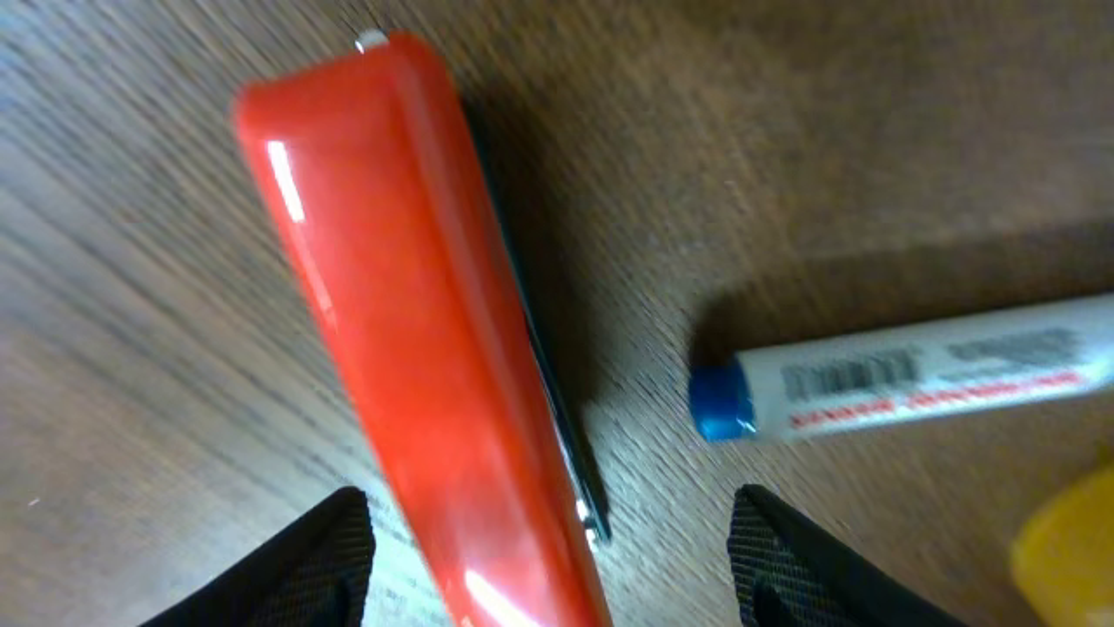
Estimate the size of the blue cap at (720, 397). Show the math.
Physical size ≈ 1.2 cm
Endpoints: (717, 368), (725, 439)
Apparent size = √((725 - 717)² + (439 - 368)²) = 71 px
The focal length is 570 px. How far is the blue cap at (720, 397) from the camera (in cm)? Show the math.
Distance = focal length × physical size / apparent size = 570 × 1.2 / 71 = 9.6 cm
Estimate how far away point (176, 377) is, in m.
0.106
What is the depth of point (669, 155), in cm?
8.8
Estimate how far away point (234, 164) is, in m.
0.088
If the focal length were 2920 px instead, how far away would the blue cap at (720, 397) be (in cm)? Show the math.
Distance = focal length × physical size / apparent size = 2920 × 1.2 / 71 = 49.4 cm
